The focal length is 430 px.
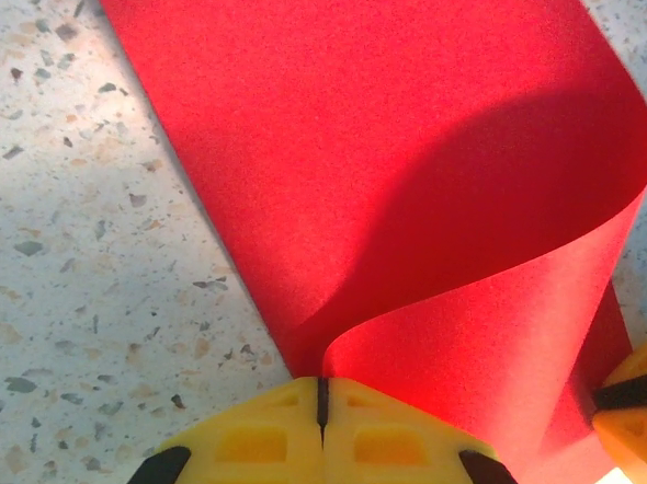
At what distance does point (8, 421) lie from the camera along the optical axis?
80 millimetres

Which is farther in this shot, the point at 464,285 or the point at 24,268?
the point at 464,285

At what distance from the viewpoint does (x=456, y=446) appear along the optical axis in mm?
63

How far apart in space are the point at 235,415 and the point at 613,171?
4.44 inches

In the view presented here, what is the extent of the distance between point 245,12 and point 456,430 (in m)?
0.086

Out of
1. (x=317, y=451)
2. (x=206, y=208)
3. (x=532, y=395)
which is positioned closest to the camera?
(x=317, y=451)

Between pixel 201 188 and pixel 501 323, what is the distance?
7.7 centimetres

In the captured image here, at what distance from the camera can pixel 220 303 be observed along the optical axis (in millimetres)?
91

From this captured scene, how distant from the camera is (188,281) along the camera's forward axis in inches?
3.47

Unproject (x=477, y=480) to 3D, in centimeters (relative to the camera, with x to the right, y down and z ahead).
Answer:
(2.0, 3.1, 5.5)

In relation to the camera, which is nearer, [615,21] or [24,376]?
[24,376]

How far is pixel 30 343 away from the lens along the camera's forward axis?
80 mm

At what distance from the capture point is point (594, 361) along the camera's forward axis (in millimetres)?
123

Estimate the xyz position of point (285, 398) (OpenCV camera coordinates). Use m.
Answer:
(-0.007, 0.029, 0.079)

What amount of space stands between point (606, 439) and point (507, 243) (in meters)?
0.062

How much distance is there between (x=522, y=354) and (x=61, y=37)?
121 millimetres

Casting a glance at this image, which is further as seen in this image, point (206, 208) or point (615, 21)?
point (615, 21)

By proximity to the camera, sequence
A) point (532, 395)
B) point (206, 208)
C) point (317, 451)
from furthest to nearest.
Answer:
point (532, 395) > point (206, 208) > point (317, 451)

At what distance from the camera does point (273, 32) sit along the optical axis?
8.7 cm

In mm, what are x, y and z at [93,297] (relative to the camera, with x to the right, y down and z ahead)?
(-45, 11, 83)

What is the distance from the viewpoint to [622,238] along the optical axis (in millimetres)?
112

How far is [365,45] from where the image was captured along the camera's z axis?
0.308 feet
